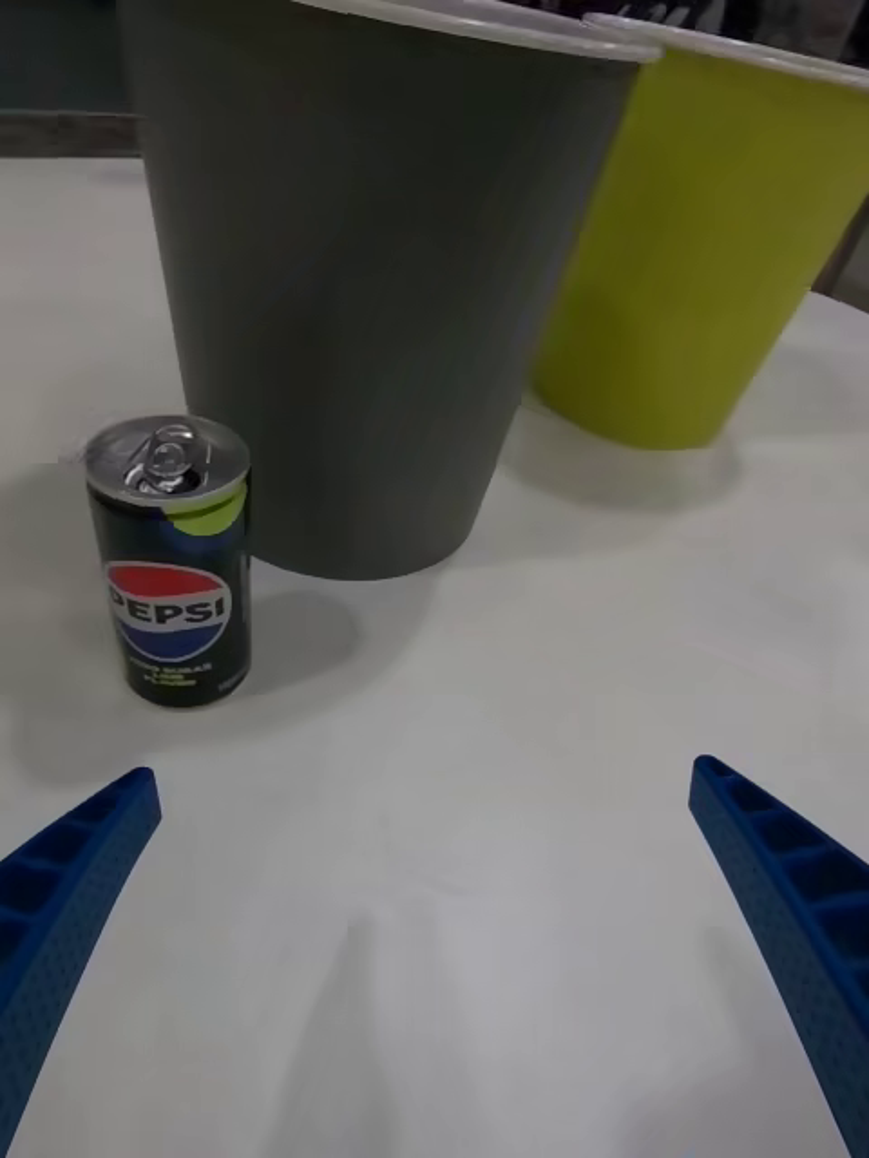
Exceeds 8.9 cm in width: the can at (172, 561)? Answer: no
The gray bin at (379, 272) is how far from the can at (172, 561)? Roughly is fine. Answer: 12 cm
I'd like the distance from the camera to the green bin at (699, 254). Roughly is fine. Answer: 41 cm
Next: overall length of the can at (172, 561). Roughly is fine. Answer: 11 cm
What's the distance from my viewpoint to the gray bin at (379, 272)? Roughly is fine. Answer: 24 cm
